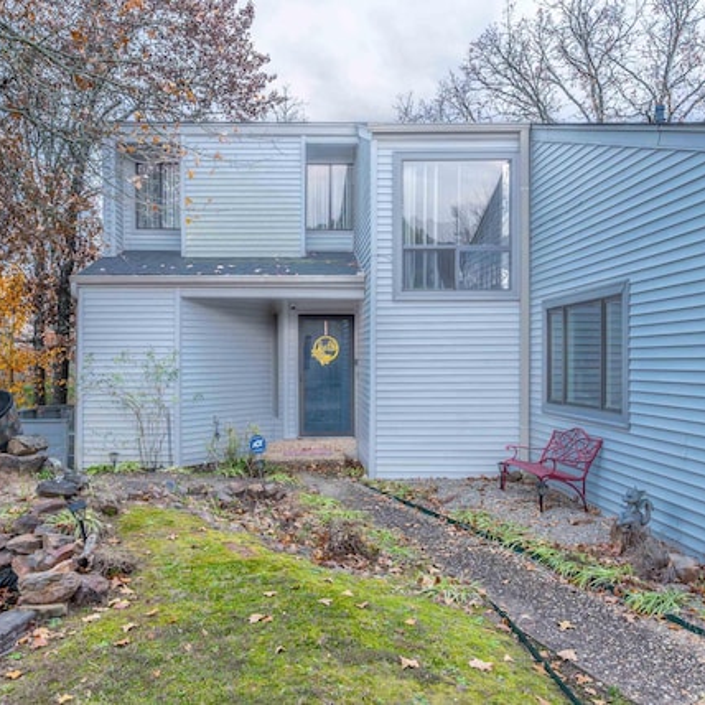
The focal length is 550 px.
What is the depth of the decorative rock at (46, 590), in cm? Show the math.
Edge pixels: (19, 590), (80, 586)
Actual size ≈ 36.1 cm
Size in pixels = √((80 − 19)² + (590 − 586)²) = 61 px
Distance = focal length × actual size / size in pixels = 550 × 36.1 / 61 = 325.5 cm
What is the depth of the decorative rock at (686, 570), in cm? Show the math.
Edge pixels: (669, 568), (700, 568)
Actual size ≈ 23.6 cm
Size in pixels = 700 − 669 = 31 px
Distance = focal length × actual size / size in pixels = 550 × 23.6 / 31 = 418.7 cm
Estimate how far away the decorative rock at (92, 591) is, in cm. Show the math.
Edge pixels: (76, 591), (109, 591)
Actual size ≈ 20.6 cm
Size in pixels = 109 − 76 = 33 px
Distance = focal length × actual size / size in pixels = 550 × 20.6 / 33 = 343.3 cm
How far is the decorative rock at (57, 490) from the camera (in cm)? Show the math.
Edge pixels: (35, 489), (80, 489)
Actual size ≈ 36.5 cm
Size in pixels = 80 − 35 = 45 px
Distance = focal length × actual size / size in pixels = 550 × 36.5 / 45 = 446.1 cm
